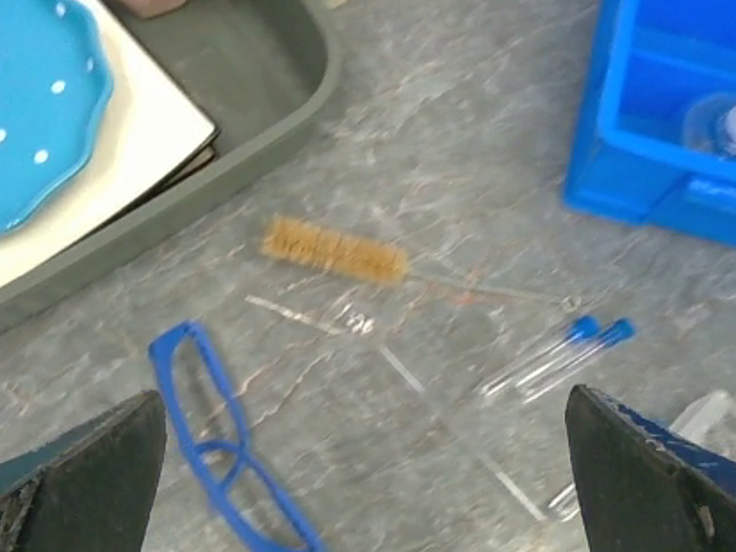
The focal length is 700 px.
What distance separates the surface at 508,451 from the camera?
Around 40.2 centimeters.
Okay, the surface at 310,303 versus the surface at 236,20: which one's closer to the camera?
The surface at 310,303 is nearer the lens.
Which one is more in the foreground, the surface at 314,453 or the surface at 145,11?
I'd say the surface at 314,453.
